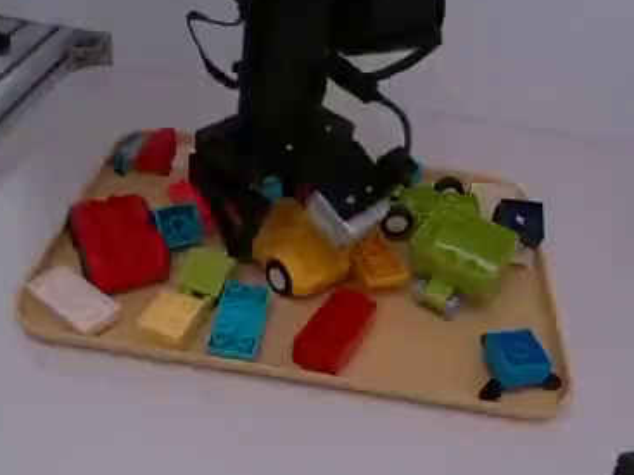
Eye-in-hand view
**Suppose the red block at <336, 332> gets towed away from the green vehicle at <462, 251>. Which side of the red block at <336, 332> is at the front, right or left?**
Left.

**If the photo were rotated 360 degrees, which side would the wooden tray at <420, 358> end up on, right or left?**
Right.

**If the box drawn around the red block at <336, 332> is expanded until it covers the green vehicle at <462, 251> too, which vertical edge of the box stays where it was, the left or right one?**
Left.

